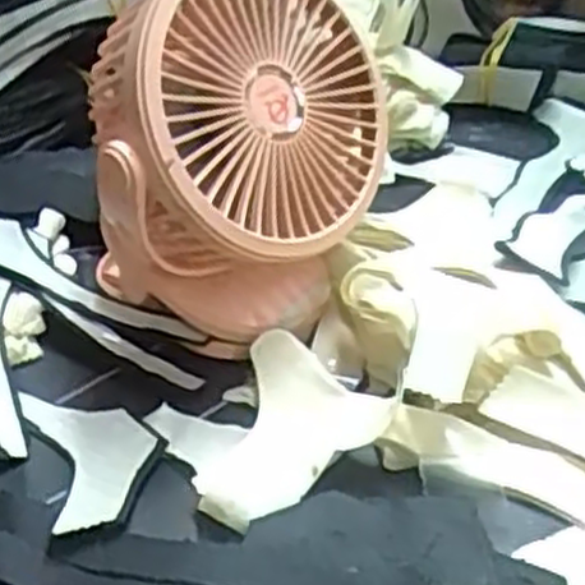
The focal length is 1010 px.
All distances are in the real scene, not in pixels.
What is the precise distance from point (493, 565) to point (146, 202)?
190 millimetres

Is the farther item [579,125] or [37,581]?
[579,125]

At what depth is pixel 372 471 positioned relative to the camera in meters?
0.403

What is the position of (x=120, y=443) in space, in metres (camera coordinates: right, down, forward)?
(-0.071, 0.062, 0.409)

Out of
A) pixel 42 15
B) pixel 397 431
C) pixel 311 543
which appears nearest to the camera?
pixel 311 543

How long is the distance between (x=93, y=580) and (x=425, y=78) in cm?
38.2

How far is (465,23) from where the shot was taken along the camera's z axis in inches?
26.43

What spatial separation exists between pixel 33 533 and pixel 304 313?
0.161 meters

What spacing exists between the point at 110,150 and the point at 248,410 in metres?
0.124

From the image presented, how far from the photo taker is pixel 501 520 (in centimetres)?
37.0

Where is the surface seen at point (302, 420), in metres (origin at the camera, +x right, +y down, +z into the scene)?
(0.004, 0.051, 0.404)

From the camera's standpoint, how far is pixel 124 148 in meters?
0.382

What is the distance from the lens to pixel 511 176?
1.910 ft

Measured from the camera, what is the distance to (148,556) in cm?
35.2

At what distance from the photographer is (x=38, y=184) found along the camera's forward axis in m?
0.553

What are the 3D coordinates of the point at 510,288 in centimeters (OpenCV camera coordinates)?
(9.7, -0.2, 45.5)

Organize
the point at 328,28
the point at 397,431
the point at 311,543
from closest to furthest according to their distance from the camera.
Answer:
the point at 311,543, the point at 397,431, the point at 328,28

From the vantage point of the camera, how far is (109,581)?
1.135 ft

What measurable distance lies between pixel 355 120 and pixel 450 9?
25.8 centimetres

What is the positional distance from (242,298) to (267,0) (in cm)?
13.1

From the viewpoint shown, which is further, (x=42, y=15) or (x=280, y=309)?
(x=42, y=15)

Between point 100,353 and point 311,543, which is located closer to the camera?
point 311,543

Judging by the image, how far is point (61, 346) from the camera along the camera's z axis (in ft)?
1.560
